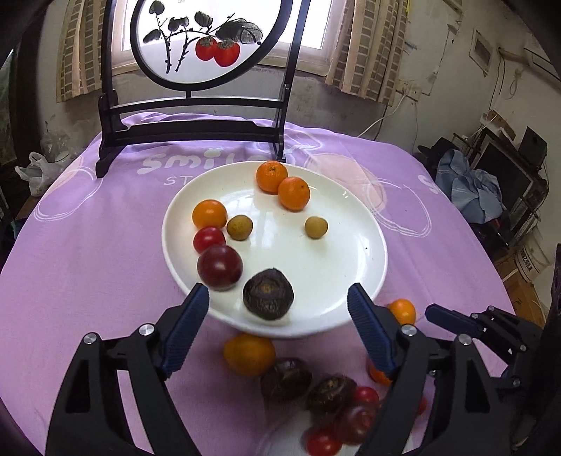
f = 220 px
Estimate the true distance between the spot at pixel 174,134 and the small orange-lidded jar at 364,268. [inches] Small orange-lidded jar not found.
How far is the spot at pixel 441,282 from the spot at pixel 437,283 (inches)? 0.4 in.
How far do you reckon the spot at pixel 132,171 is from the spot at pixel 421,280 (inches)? 19.0 in.
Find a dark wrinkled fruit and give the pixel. 268,294
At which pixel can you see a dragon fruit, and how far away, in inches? Not in frame.
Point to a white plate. 316,267
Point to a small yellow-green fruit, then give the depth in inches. 316,227, 9.8 in
